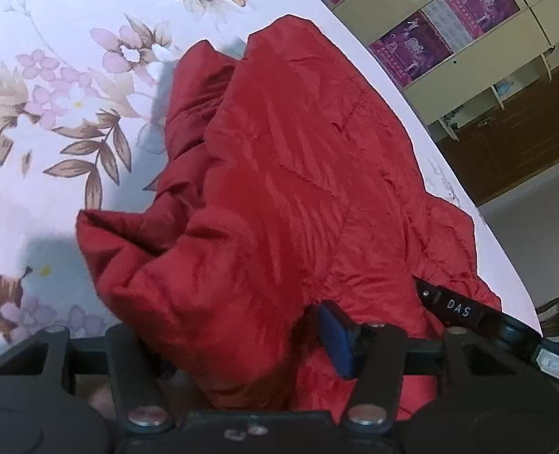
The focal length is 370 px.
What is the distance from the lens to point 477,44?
2012mm

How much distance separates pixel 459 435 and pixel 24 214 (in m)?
0.159

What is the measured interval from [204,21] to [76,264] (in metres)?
0.254

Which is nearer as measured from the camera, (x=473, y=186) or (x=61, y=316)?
(x=61, y=316)

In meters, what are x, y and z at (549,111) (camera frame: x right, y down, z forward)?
(2.317, -0.972, 2.475)

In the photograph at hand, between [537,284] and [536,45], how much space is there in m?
1.739

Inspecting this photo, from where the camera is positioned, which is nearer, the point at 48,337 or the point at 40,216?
the point at 48,337

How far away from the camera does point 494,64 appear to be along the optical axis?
2061mm

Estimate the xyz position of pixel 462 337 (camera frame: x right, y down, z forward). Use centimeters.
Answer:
(5.1, 3.0, 9.1)

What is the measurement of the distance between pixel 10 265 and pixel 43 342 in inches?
2.13

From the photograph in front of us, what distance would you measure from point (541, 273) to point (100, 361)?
122.04 inches

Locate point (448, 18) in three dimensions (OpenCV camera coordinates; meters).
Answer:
(1.100, -1.329, 1.959)

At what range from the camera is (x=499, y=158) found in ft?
9.490

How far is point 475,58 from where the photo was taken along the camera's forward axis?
208.2cm

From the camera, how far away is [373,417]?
0.061m

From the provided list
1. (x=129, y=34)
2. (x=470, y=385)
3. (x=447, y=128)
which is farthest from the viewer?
(x=447, y=128)

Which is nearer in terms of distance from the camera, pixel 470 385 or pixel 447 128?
pixel 470 385

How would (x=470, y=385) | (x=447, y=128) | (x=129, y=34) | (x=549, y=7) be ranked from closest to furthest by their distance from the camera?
(x=470, y=385), (x=129, y=34), (x=549, y=7), (x=447, y=128)

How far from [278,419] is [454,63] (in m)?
2.654

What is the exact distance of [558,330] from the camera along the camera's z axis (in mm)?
1904

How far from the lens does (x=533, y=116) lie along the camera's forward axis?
8.364 feet

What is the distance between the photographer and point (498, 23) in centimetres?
186.5

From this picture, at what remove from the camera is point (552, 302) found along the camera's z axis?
2.081 m
